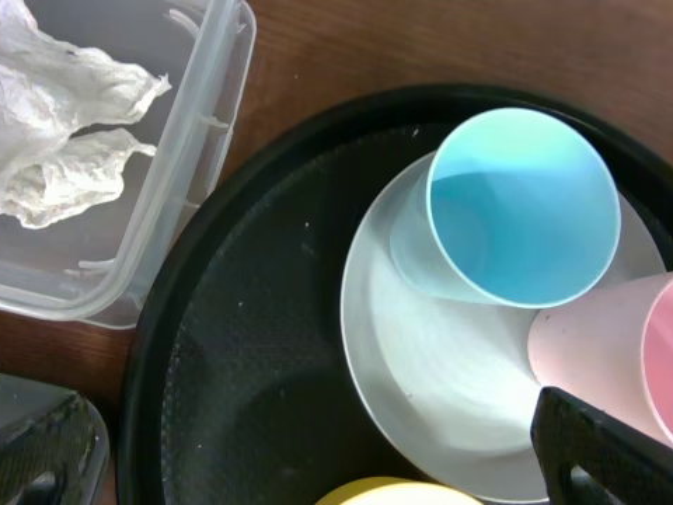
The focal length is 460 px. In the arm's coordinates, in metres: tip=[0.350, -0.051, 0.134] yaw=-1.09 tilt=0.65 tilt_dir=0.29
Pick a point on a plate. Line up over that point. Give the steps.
Plate: pixel (447, 387)
Going straight down, the gripper lands at: (274, 369)
Gap right in the image: about 0.093 m
Gap up in the image: about -0.009 m
Image right, in the arm's axes = (cos(yaw), sin(yaw)) = (cos(-1.09), sin(-1.09)) = (0.462, -0.887)
Image up, in the arm's axes = (-sin(yaw), cos(yaw)) = (0.887, 0.462)
Move = gap right * image right + gap up * image up = 0.093 * (0.462, -0.887) + (-0.009) * (0.887, 0.462) = (0.035, -0.087) m
Target = tip + move = (0.350, -0.051) + (0.035, -0.087) = (0.385, -0.138) m
Distance to move = sqrt(0.035^2 + (-0.087)^2) = 0.094 m
Already lined up (within 0.02 m)? 0.094 >= 0.02, so no
